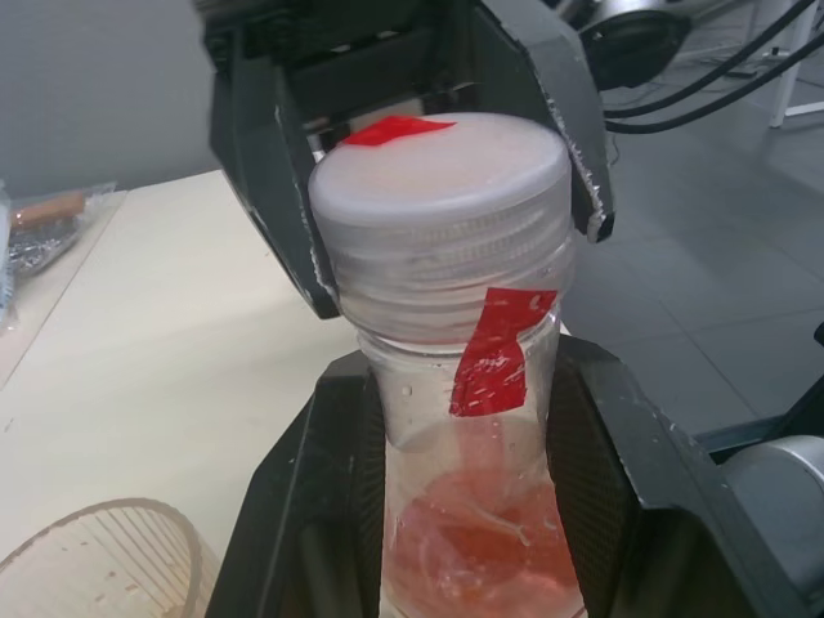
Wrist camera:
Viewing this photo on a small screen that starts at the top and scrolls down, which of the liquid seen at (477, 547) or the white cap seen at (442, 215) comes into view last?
the liquid
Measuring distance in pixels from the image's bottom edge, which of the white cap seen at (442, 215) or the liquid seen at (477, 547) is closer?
the liquid
